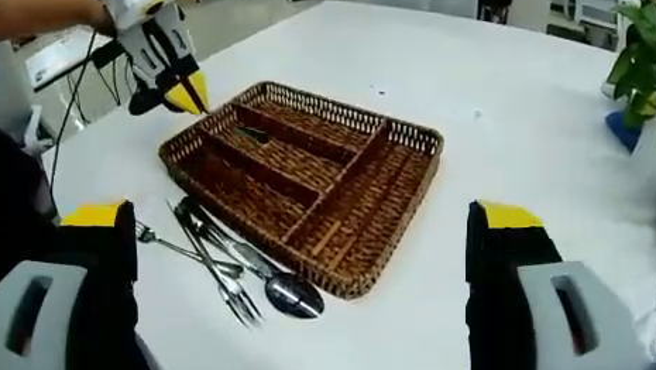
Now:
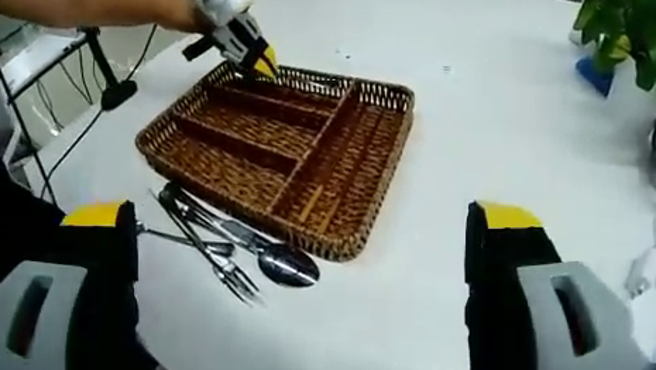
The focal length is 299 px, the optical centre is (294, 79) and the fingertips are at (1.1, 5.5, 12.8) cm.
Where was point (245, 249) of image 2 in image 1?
[253, 274]
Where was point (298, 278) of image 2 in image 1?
[302, 309]
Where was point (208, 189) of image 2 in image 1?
[225, 210]
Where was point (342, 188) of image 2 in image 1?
[359, 226]
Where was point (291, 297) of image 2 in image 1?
[293, 327]
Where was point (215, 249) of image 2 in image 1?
[223, 269]
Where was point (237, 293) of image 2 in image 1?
[239, 315]
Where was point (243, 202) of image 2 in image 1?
[259, 228]
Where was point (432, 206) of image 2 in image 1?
[446, 253]
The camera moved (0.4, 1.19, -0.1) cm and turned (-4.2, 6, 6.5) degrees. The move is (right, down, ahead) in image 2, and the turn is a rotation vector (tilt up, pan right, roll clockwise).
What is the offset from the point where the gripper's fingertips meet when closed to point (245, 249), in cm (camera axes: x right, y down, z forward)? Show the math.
Same point in image 1: (253, 274)
Lens distortion: too large to triangulate
Estimated depth ~ 29.7 cm
Right of the camera ~ -5.6 cm
Down from the camera ~ 19.4 cm
Offset = (right, down, depth) - fingertips = (-5.6, 19.4, 29.7) - (1.1, 5.5, 12.8) = (-6.7, 13.9, 16.9) cm
Would the fingertips close on that exact spot? no
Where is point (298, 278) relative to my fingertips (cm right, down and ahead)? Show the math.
Same point in image 1: (302, 309)
Lens distortion: too large to triangulate
Estimated depth ~ 25.7 cm
Right of the camera ~ 0.4 cm
Down from the camera ~ 20.5 cm
Offset = (right, down, depth) - fingertips = (0.4, 20.5, 25.7) - (1.1, 5.5, 12.8) = (-0.7, 15.0, 12.9) cm
Would the fingertips close on that exact spot? no
